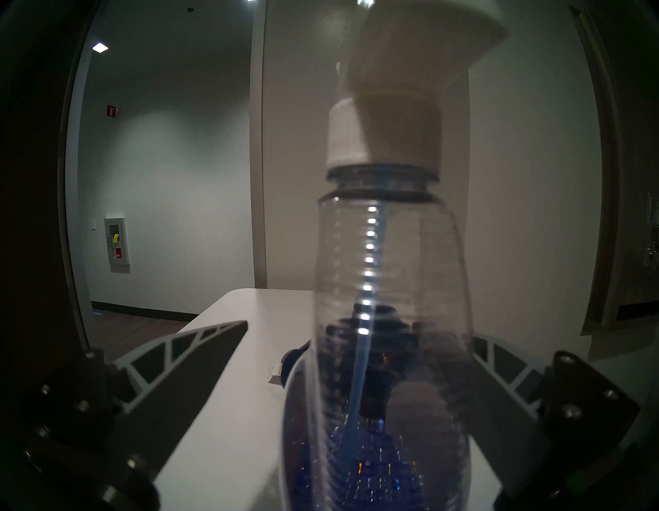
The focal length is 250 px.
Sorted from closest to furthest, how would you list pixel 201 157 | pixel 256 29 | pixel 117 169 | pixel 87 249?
pixel 256 29 < pixel 201 157 < pixel 117 169 < pixel 87 249

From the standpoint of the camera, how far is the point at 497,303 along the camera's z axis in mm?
411

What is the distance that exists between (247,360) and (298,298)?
249 mm

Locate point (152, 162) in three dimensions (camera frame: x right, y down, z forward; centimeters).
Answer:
(-182.0, -97.4, 233.6)

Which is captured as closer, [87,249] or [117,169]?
[117,169]

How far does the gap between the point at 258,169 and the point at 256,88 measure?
0.726 feet

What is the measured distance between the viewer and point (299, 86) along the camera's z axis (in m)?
0.620

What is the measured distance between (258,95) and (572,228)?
78.4 cm

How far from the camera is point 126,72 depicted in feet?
6.667

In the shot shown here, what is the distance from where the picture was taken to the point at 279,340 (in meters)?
0.407

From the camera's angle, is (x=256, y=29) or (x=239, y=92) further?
(x=239, y=92)

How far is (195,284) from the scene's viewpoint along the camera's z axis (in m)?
2.542

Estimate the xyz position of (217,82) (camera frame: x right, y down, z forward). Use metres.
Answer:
(-1.021, -1.610, 2.067)

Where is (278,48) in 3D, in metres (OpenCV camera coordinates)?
(-0.136, -0.569, 0.606)

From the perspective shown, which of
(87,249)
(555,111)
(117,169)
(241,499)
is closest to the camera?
(241,499)

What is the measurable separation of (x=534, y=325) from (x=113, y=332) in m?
3.348

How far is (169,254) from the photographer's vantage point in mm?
2518

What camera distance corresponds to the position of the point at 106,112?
2281 mm

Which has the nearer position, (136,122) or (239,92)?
(239,92)

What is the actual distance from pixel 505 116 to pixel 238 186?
2235mm

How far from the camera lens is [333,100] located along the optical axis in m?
0.615

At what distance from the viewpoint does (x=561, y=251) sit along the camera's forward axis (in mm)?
381

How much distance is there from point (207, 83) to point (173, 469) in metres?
2.811
